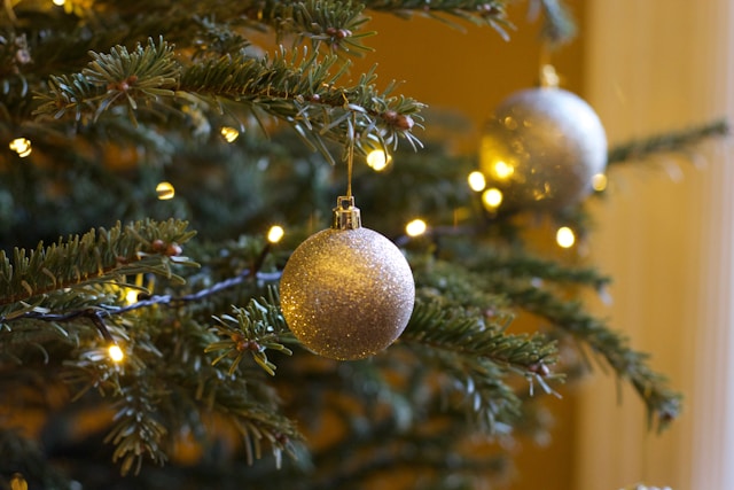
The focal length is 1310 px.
**Question:** How far does the pine branch at (240, 84) lie from the point of view of this shot (millimeters)? Answer in a sentence.
**Answer:** The distance between the lens and the pine branch at (240, 84) is 595 mm.

